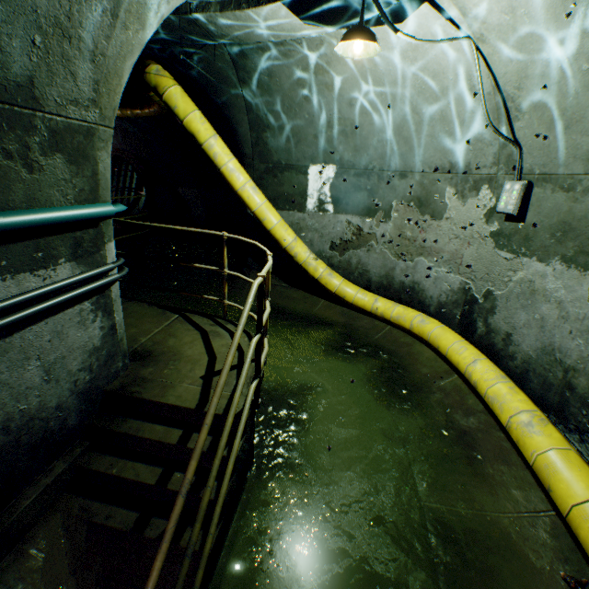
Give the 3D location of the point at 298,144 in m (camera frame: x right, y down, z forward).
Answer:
(0.08, -3.06, 6.03)

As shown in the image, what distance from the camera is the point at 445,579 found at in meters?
2.33

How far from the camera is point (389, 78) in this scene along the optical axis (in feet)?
14.2

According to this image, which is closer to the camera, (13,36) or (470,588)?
(13,36)

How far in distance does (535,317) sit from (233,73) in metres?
5.91

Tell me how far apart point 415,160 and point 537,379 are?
3.74m

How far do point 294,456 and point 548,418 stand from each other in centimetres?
286

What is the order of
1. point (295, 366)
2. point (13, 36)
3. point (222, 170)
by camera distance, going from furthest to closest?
1. point (222, 170)
2. point (295, 366)
3. point (13, 36)

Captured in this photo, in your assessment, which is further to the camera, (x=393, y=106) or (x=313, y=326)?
(x=313, y=326)

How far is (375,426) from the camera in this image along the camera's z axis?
3.91 metres

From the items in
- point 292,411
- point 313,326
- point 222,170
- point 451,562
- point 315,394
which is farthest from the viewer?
point 313,326

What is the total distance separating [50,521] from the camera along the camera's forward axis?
217 cm

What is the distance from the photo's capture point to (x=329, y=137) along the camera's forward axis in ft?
18.7

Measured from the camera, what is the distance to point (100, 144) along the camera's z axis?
2.26 meters

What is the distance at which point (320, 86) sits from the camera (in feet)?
16.2

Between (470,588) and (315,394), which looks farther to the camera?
(315,394)

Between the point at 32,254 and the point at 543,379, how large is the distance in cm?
499

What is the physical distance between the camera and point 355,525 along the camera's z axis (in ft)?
9.07

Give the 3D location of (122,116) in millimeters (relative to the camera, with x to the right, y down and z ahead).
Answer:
(-5478, -5683, 9398)

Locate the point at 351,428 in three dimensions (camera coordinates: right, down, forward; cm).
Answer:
(74, 175, 385)

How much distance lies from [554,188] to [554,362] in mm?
1945

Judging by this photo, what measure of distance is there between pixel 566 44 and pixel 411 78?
191 cm

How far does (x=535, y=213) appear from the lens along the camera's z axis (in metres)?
3.57
